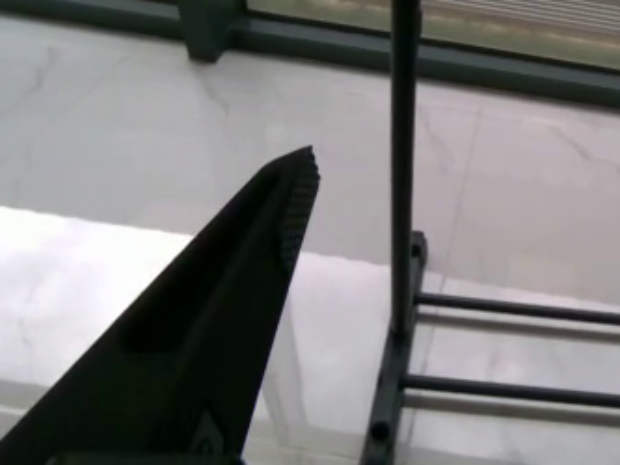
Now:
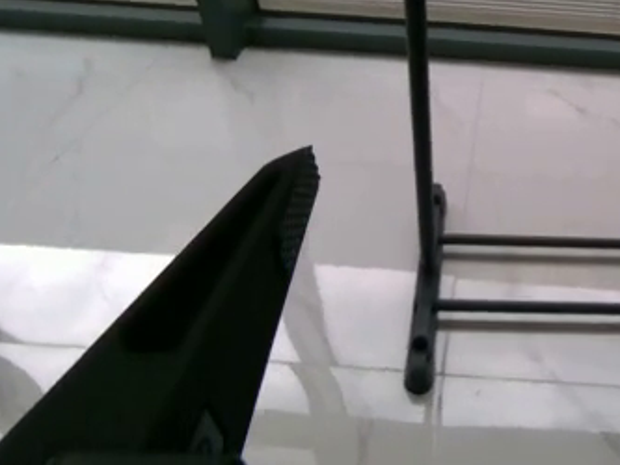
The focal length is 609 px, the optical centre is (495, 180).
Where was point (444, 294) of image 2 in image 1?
[413, 369]
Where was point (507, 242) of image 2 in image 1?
[490, 308]
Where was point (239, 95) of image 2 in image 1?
[214, 105]
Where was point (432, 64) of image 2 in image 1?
[423, 85]
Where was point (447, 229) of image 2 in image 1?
[425, 287]
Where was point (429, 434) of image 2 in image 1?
out of view
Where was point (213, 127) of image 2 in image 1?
[179, 141]
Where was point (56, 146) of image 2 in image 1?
[0, 149]
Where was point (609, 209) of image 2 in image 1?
[606, 273]
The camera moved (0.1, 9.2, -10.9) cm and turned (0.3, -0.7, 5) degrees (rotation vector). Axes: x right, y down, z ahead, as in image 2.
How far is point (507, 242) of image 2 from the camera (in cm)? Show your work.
In image 1: (490, 308)
Lens distortion: small
Corrected for the turn = (490, 308) rotated by (-0.3, 0.7, -5) degrees = (509, 311)
Shift in y = 311 - 242 = 69 px
Pixels from centre = 311 - 180 = 131 px
Depth = (focal length * move down - pixels from centre * move ahead) / shift = (609 * 9.2 - 131 * (-10.9)) / 69 = (5602.8 - (-1427.9)) / 69 = 7030.7 / 69 = 101.9 cm
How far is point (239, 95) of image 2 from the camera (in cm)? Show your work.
In image 1: (214, 105)
Lens distortion: small
Corrected for the turn = (214, 105) rotated by (-0.3, 0.7, -5) degrees = (218, 133)
Shift in y = 133 - 95 = 38 px
Pixels from centre = 133 - 180 = -47 px
Depth = (focal length * move down - pixels from centre * move ahead) / shift = (609 * 9.2 - (-47) * (-10.9)) / 38 = (5602.8 - 512.3) / 38 = 5090.5 / 38 = 134.0 cm
